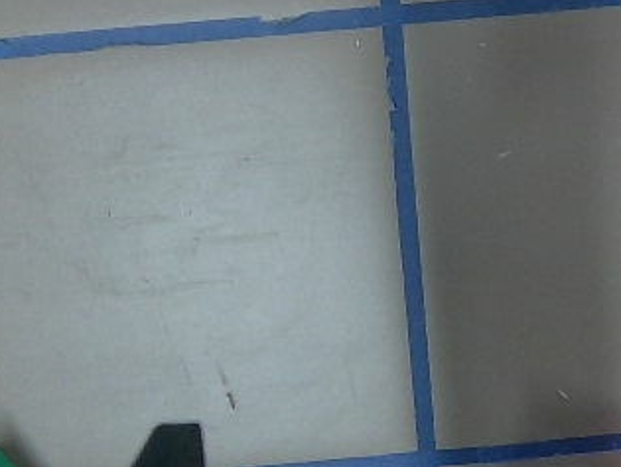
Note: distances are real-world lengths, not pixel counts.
How far is pixel column 44, row 332 located from pixel column 105, row 109?
Answer:
approx. 12.2 cm
i need the depth for pixel column 470, row 67
Answer:
approx. 44.5 cm
In this picture, how far from the camera is pixel column 253, row 397?
Answer:
approx. 49.7 cm
